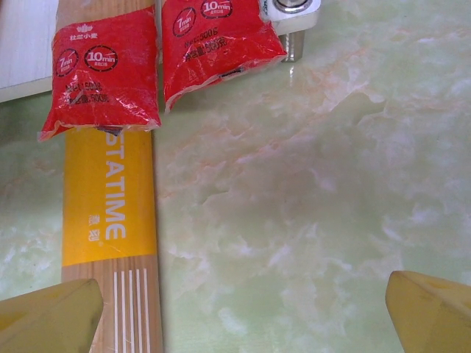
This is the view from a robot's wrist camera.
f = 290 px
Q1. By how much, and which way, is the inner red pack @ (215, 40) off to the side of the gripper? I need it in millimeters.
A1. 15 to the left

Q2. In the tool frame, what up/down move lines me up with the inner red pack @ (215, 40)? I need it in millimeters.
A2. 75 up

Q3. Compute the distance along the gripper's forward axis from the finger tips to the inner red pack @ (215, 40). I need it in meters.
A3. 0.124

